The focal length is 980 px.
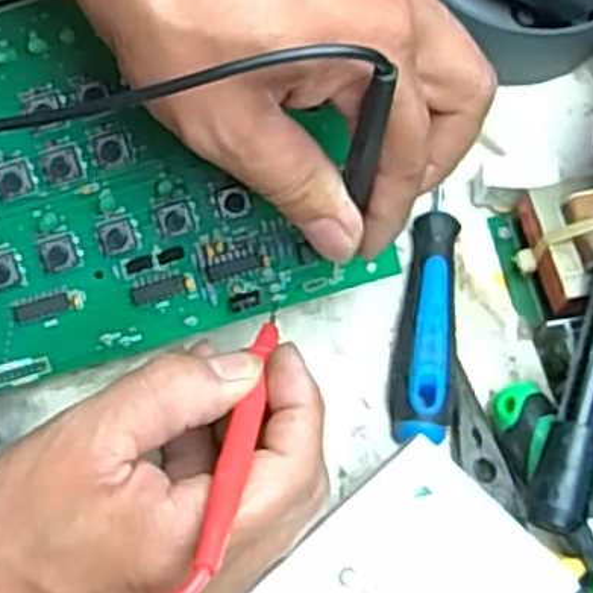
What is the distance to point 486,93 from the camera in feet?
0.98

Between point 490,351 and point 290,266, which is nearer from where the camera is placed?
point 290,266

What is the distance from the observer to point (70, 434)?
0.29m

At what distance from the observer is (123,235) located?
0.34m

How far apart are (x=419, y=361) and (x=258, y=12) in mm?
166

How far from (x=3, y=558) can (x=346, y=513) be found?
4.44 inches

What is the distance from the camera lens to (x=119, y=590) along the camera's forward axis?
279 millimetres

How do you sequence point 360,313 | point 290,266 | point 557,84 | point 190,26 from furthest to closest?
point 557,84 > point 360,313 > point 290,266 > point 190,26

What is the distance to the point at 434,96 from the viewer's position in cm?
29.7

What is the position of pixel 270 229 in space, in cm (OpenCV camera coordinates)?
(-0.9, -2.4, 34.9)

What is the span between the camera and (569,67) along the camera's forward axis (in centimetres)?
44.7

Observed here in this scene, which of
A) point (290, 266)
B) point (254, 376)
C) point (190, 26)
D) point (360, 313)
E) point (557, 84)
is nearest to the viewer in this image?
point (190, 26)

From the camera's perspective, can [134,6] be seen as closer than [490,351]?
Yes

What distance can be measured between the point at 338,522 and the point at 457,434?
6.6cm

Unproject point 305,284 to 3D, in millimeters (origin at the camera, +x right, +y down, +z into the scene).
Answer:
(3, -5, 357)

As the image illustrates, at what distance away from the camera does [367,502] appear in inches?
13.18

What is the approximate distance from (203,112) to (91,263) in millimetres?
104

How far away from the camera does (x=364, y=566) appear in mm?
325

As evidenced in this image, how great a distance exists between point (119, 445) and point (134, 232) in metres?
0.08

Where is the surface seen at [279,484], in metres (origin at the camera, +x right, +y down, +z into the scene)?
(-0.005, 0.054, 0.290)

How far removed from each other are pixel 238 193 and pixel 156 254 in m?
0.04

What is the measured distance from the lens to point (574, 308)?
37.8 cm

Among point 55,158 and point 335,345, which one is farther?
point 335,345
